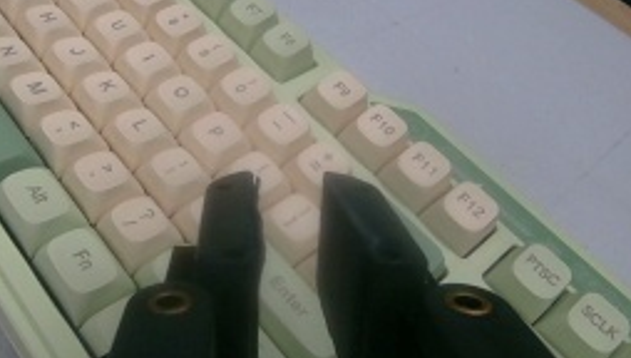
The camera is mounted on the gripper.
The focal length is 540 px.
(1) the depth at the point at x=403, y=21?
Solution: Looks like 12.0 inches.
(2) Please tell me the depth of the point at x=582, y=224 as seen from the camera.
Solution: It's roughly 9.6 inches from the lens.
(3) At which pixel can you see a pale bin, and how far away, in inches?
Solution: I don't see a pale bin.
